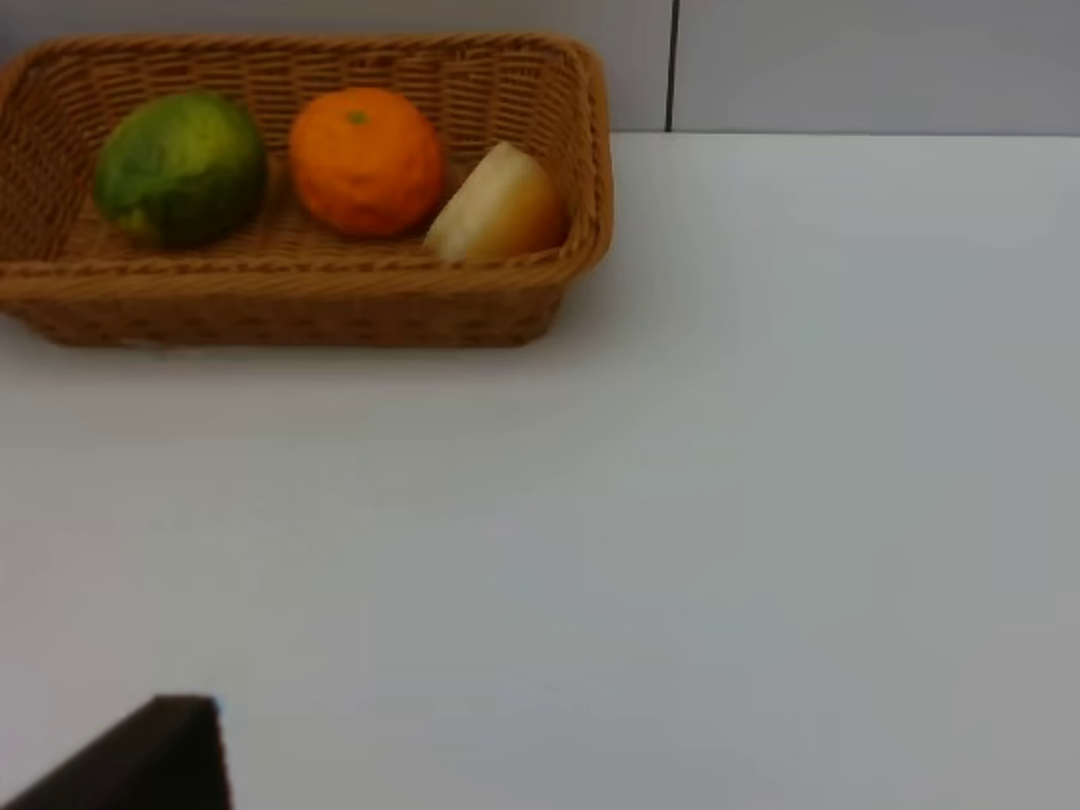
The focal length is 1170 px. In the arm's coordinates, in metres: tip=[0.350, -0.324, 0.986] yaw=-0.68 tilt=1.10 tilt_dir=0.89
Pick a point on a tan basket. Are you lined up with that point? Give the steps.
Tan basket: at (286, 282)
Spot straight below the gripper: below the image
Gap right in the image ≈ -0.137 m
Gap up in the image ≈ 0.306 m
Image right, in the arm's axes = (cos(yaw), sin(yaw)) = (cos(-0.68), sin(-0.68)) = (0.778, -0.629)
Image up, in the arm's axes = (-sin(yaw), cos(yaw)) = (0.629, 0.778)
Move = gap right × image right + gap up × image up = -0.137 × (0.778, -0.629) + 0.306 × (0.629, 0.778) = (0.086, 0.324) m
Target = tip + move = (0.350, -0.324) + (0.086, 0.324) = (0.436, 0.000) m
Length of the move = √(0.086² + 0.324²) = 0.335 m
Lined up (within 0.02 m)? 0.335 ≥ 0.02, so no
